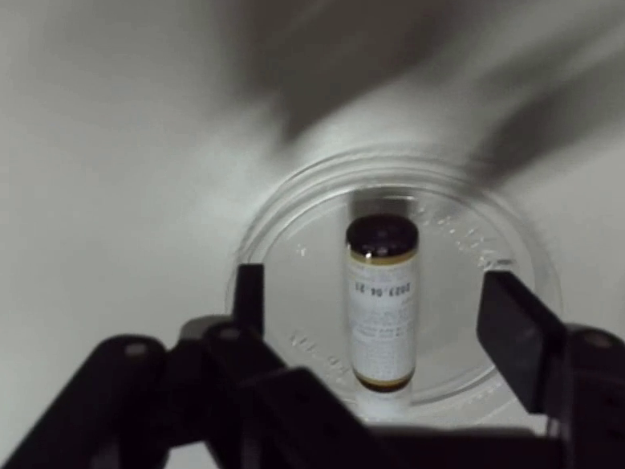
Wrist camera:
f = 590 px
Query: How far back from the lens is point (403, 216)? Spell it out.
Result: Twenty-one centimetres
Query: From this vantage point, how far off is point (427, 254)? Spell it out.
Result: Twenty-two centimetres
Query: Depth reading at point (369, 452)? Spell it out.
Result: Eight centimetres
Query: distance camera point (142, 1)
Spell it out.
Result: Eighteen centimetres
